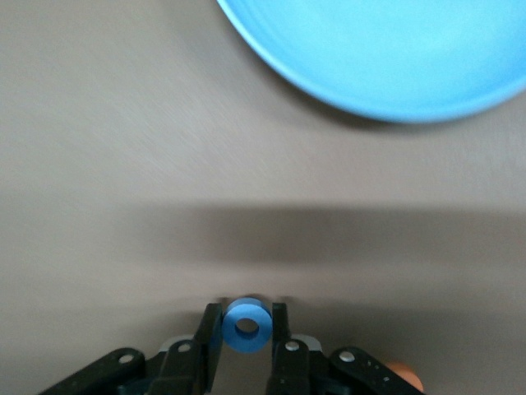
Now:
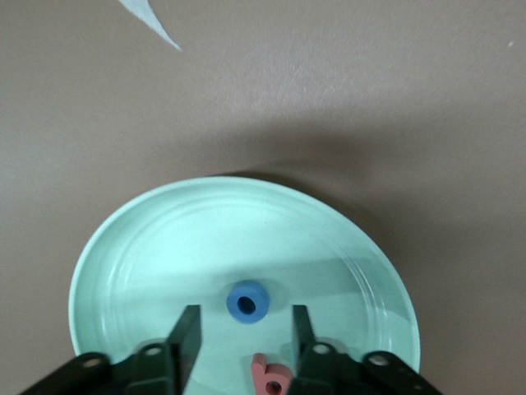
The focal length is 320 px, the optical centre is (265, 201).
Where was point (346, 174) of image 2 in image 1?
out of view
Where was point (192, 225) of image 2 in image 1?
out of view
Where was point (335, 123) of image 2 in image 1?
out of view
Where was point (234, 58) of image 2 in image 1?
out of view
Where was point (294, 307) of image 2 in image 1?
on the gripper
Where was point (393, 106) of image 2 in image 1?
out of view
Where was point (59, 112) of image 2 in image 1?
out of view
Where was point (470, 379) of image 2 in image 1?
out of view
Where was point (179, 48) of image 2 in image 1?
out of view
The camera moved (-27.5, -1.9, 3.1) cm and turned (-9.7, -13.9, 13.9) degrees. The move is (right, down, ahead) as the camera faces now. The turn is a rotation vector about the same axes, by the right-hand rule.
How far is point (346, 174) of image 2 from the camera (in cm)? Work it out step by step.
In image 1: out of view, so can't triangulate
Depth ≈ 16.9 cm
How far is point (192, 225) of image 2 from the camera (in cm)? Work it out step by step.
In image 1: out of view, so can't triangulate
Depth ≈ 17.5 cm
